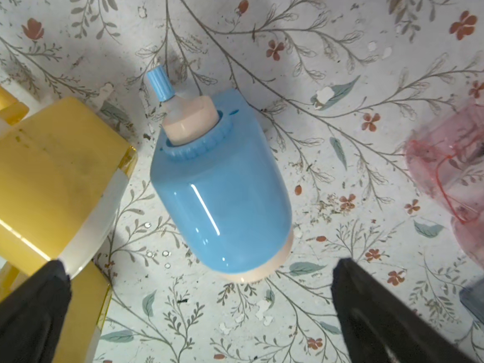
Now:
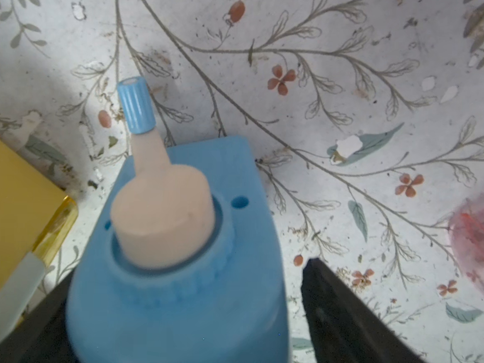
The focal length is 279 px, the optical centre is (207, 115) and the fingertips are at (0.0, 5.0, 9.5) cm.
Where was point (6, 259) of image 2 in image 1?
[108, 167]
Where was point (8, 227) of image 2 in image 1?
[104, 152]
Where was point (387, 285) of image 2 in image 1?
[366, 207]
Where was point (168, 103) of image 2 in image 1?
[200, 71]
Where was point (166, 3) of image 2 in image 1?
[198, 3]
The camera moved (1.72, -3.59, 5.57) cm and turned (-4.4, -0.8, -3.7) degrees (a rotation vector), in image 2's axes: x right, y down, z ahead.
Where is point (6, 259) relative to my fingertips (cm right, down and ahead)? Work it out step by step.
In image 1: (108, 167)
Lens distortion: small
With the camera's turn undone = (108, 167) rotated by (4.4, 0.8, 3.7) degrees = (111, 139)
Shift in y = 139 - 259 = -120 px
Pixels from centre = 139 - 115 = 24 px
Depth = (focal length × move down - pixels from centre × move ahead) / shift = (279 × (-3.59) - 24 × 5.57) / (-120) = (-1001.61 - 133.68) / (-120) = -1135.29 / (-120) = 9.5 cm
Right of the camera ≈ -6.9 cm
Down from the camera ≈ 4.6 cm
Offset = (right, down, depth) - fingertips = (-6.9, 4.6, 9.5) - (0.0, 5.0, 9.5) = (-6.9, -0.4, 0.0) cm
If I closed now, would that point be between the fingertips? no
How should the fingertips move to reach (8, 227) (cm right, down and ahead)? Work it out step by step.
In image 1: (104, 152)
Lens distortion: small
With the camera's turn undone = (104, 152) rotated by (4.4, 0.8, 3.7) degrees = (108, 124)
Shift in y = 124 - 227 = -103 px
Pixels from centre = 124 - 115 = 9 px
Depth = (focal length × move down - pixels from centre × move ahead) / shift = (279 × (-3.59) - 9 × 5.57) / (-103) = (-1001.61 - 50.13) / (-103) = -1051.74 / (-103) = 10.2 cm
Right of the camera ≈ -7.3 cm
Down from the camera ≈ 3.9 cm
Offset = (right, down, depth) - fingertips = (-7.3, 3.9, 10.2) - (0.0, 5.0, 9.5) = (-7.3, -1.1, 0.7) cm
If I closed now, would that point be between the fingertips? no
